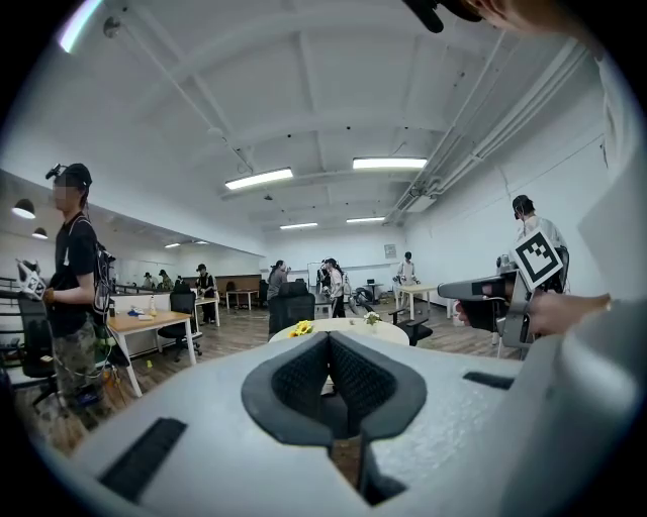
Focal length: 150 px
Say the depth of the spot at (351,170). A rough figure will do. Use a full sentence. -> The depth of the spot at (351,170) is 320 centimetres.
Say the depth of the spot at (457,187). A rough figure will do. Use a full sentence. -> The depth of the spot at (457,187) is 271 centimetres.
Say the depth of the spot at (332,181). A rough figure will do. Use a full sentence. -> The depth of the spot at (332,181) is 342 centimetres.
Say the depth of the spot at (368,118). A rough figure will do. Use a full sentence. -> The depth of the spot at (368,118) is 197 centimetres.
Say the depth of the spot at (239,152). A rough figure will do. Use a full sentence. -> The depth of the spot at (239,152) is 251 centimetres.
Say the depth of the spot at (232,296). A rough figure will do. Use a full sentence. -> The depth of the spot at (232,296) is 617 centimetres.
